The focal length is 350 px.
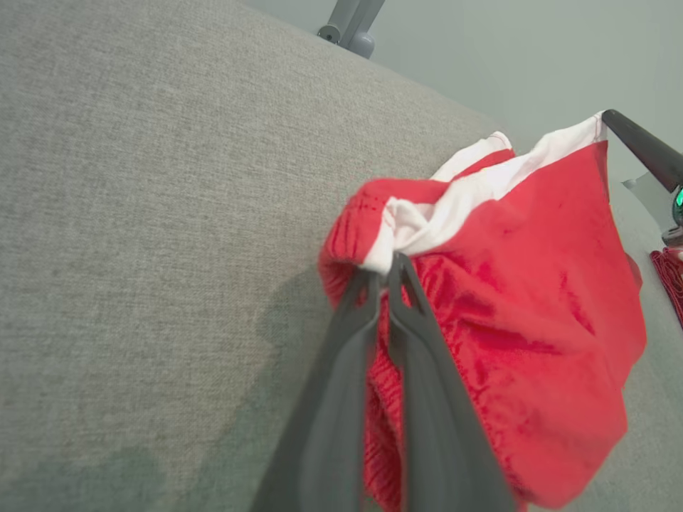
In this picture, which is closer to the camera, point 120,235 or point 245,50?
point 120,235

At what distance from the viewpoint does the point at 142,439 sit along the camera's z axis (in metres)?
0.114

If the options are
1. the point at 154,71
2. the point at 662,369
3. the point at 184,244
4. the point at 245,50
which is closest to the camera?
the point at 184,244

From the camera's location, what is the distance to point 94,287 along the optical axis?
0.411 ft

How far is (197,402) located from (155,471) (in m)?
0.022

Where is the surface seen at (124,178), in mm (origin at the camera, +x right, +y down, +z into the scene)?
(-87, -32, 145)

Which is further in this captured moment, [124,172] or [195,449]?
[124,172]

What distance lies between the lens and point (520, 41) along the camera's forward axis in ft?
1.877

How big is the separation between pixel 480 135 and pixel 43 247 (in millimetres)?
320

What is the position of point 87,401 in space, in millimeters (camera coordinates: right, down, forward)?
(-77, 45, 112)

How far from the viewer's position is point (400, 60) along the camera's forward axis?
0.604 m

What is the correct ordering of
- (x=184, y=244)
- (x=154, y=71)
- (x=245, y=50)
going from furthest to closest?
(x=245, y=50)
(x=154, y=71)
(x=184, y=244)

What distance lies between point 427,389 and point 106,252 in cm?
12.4

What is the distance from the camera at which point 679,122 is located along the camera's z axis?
0.740 meters

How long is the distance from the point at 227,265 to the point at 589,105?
0.877 metres

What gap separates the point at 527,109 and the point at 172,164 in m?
0.780

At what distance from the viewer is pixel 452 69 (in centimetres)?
62.0

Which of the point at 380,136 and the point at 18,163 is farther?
the point at 380,136

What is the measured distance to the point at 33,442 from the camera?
10.3 cm

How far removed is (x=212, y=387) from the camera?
0.127m

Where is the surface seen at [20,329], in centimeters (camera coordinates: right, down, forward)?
(-9.8, 2.3, 11.2)

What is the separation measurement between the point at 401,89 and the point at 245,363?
25.8cm

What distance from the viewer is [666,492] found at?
21.6cm
